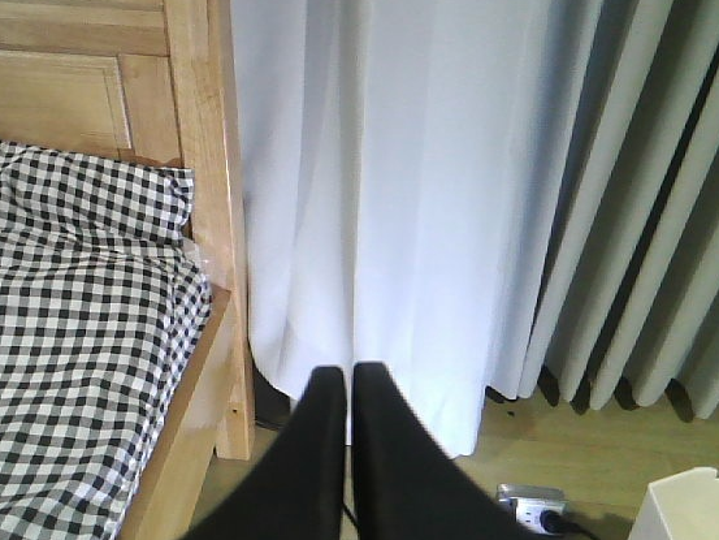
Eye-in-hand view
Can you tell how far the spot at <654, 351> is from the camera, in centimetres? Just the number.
127.7
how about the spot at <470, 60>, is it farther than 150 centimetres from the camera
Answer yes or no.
No
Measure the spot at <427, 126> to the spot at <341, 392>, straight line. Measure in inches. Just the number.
33.2
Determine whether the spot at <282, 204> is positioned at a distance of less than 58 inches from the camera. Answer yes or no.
Yes
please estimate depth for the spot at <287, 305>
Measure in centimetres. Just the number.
105.1
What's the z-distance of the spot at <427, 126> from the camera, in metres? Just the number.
0.912
